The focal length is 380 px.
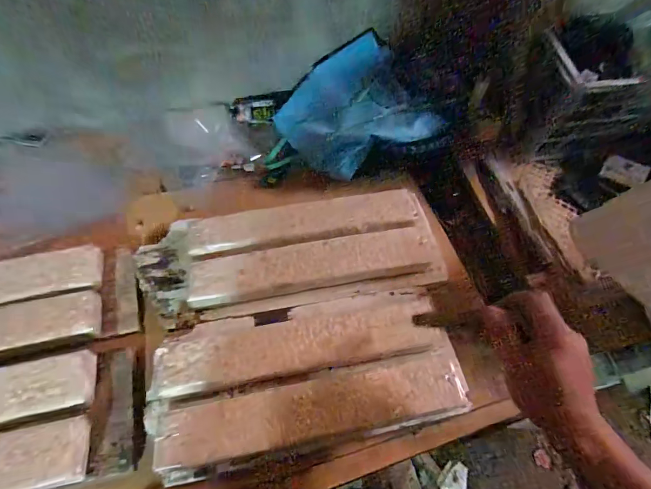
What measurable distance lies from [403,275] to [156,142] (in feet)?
1.767

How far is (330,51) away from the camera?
2.475 ft

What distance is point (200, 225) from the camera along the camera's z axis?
0.620m

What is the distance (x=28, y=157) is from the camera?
0.743 metres

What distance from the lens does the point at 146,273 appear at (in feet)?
1.955

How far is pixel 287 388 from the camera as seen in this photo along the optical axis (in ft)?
1.603

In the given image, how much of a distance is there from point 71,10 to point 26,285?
0.444 meters

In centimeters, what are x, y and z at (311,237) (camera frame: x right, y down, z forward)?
(-2.1, -1.1, 59.6)

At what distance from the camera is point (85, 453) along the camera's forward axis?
447 millimetres

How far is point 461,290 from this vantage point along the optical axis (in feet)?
1.976

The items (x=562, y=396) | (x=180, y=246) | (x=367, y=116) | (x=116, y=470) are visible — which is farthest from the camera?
(x=367, y=116)

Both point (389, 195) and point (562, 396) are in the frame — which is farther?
point (389, 195)

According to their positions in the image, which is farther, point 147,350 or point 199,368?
point 147,350

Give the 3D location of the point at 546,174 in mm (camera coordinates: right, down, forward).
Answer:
(426, -135, 736)

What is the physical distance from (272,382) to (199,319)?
0.152 meters

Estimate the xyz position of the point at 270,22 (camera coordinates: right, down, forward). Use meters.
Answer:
(-0.103, -0.420, 0.723)

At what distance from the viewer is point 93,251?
615 mm

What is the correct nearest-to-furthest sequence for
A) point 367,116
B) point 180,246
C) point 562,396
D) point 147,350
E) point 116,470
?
point 562,396 → point 116,470 → point 147,350 → point 180,246 → point 367,116

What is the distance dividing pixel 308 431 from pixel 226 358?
5.39 inches

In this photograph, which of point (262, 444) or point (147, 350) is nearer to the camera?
point (262, 444)

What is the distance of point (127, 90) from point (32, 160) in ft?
0.811

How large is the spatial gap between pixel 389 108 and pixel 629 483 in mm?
627

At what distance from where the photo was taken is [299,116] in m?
0.724
